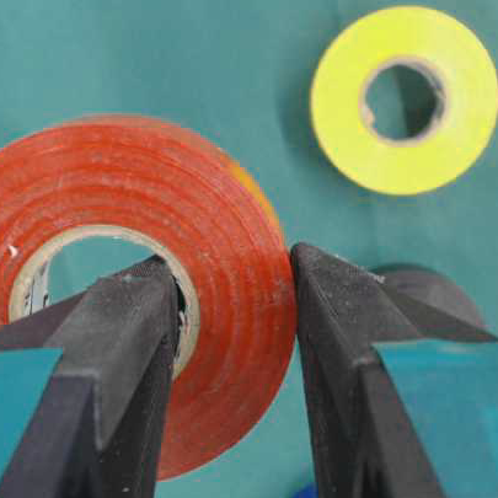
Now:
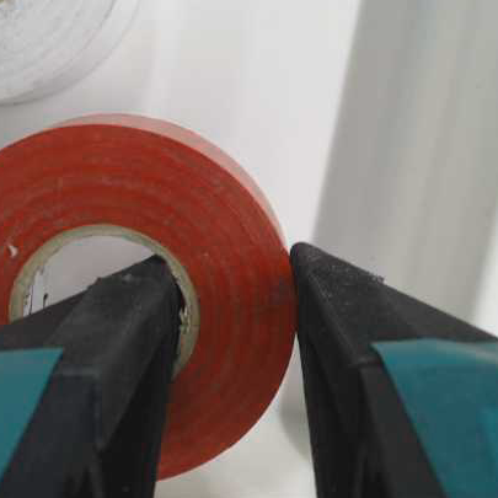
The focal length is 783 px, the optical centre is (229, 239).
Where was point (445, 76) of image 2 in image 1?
hidden
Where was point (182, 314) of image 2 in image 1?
moved
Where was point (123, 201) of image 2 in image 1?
moved
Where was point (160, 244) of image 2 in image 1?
moved
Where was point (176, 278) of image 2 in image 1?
moved
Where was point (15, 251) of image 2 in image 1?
moved
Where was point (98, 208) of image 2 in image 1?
moved
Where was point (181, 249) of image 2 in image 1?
moved
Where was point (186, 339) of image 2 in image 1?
moved
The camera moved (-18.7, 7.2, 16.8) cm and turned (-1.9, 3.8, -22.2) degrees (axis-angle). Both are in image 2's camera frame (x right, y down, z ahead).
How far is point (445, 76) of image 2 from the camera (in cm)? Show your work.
Match in image 1: hidden, so can't triangulate
Depth ~ 17.8 cm
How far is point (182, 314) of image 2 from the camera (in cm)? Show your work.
Match in image 1: it moved, so can't triangulate
Depth ~ 13.7 cm
